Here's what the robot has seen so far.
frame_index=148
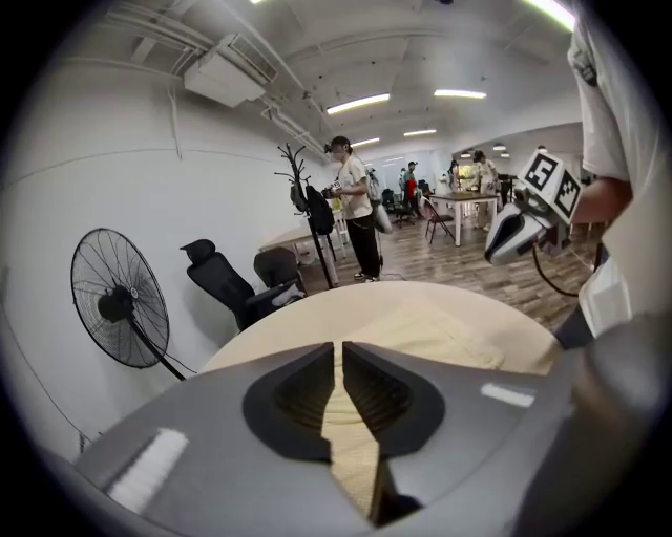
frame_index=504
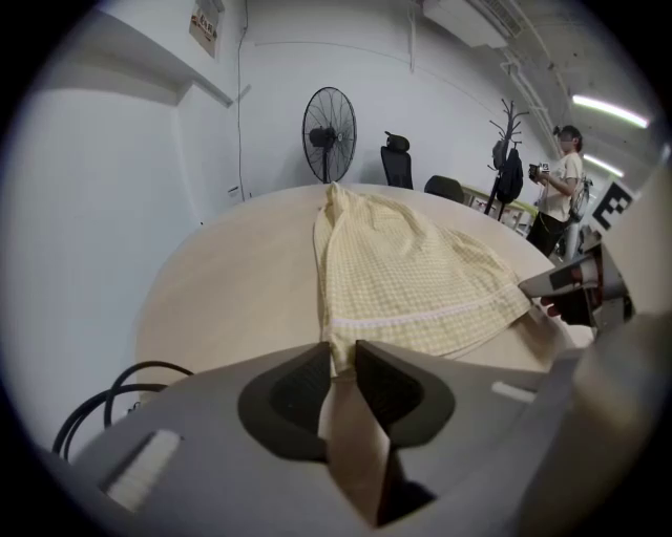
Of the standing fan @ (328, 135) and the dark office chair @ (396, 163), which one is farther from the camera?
the dark office chair
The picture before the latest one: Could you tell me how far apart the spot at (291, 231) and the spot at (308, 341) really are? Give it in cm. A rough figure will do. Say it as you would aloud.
two hundred forty-six centimetres
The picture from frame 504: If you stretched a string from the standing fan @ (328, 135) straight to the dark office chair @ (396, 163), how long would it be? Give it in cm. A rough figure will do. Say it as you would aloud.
sixty-two centimetres
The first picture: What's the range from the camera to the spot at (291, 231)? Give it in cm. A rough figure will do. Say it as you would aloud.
two hundred sixty-one centimetres
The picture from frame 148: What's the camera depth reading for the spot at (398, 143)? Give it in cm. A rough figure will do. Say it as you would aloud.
four hundred thirty-three centimetres
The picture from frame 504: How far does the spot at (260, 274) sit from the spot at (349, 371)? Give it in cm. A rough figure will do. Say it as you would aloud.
fourteen centimetres
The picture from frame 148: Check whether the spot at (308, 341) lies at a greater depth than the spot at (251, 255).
no
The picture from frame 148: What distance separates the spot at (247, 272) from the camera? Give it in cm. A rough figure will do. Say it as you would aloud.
one hundred seventy-seven centimetres
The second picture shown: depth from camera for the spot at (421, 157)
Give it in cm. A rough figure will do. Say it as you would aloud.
one hundred sixty-one centimetres
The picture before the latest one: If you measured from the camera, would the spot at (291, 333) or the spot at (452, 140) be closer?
the spot at (291, 333)
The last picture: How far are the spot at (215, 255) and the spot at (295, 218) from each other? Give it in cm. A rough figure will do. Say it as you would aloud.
seventeen centimetres
